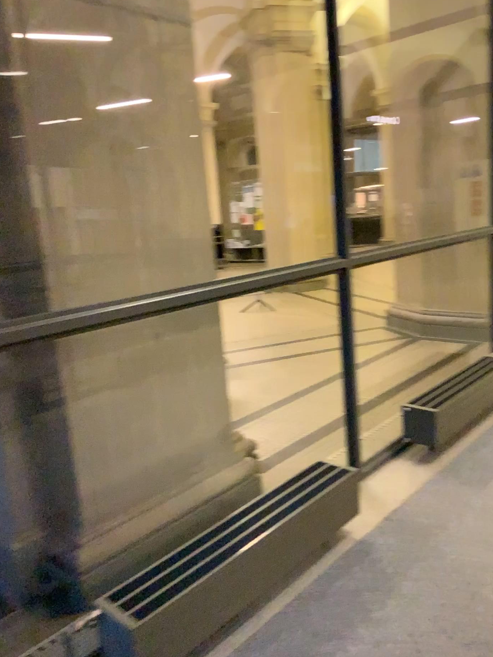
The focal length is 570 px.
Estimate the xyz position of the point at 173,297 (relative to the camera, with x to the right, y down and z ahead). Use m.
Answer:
(-0.26, -0.11, 2.01)

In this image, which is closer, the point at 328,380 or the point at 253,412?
the point at 253,412

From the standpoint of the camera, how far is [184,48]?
8.08 ft

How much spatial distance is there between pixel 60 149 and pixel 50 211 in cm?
23

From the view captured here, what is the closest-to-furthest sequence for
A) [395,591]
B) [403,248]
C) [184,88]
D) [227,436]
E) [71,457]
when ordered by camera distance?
1. [395,591]
2. [71,457]
3. [184,88]
4. [227,436]
5. [403,248]

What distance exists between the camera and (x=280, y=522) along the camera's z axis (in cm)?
214

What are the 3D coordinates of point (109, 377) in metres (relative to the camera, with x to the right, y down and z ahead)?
(-0.56, 0.20, 2.33)

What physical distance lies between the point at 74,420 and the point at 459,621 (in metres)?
1.56

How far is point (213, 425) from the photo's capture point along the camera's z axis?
281cm

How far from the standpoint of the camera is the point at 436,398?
10.9ft

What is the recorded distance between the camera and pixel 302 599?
2076 mm

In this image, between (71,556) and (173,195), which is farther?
(173,195)

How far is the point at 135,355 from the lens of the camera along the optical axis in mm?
2409

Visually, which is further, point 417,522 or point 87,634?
point 417,522

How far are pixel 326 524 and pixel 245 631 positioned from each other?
67 cm

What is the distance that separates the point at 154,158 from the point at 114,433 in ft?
3.85

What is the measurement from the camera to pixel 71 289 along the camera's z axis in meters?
2.16

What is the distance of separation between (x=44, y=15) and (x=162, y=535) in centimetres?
208

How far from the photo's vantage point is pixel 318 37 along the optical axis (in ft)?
8.38

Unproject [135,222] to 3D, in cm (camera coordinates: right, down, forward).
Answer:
(-46, -44, 235)

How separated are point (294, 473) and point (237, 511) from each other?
979 mm

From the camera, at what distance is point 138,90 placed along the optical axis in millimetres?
2315

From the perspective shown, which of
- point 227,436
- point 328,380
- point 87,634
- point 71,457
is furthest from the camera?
point 328,380
